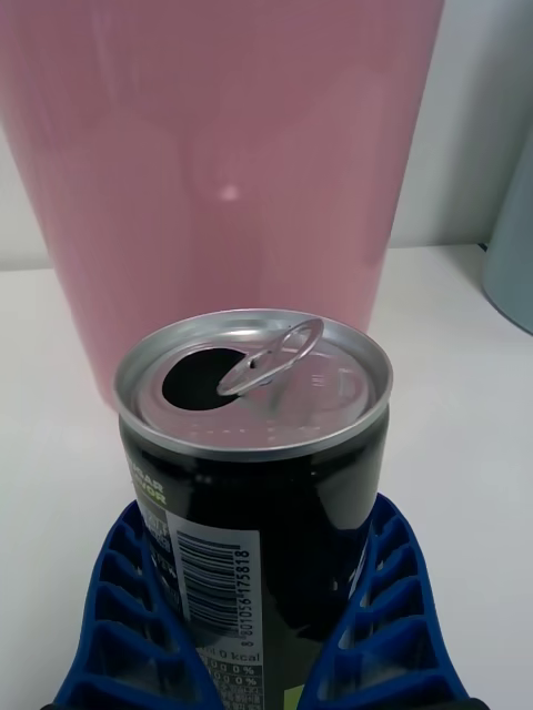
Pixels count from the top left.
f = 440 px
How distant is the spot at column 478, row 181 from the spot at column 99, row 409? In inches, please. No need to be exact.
12 inches.

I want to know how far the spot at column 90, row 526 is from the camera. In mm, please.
172 millimeters.

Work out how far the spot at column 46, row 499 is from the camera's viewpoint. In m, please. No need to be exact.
0.18 meters.

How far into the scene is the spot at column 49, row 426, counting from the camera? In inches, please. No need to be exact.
8 inches.

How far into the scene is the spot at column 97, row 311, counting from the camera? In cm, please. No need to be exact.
17 centimeters.

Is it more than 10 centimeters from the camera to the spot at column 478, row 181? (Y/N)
Y.

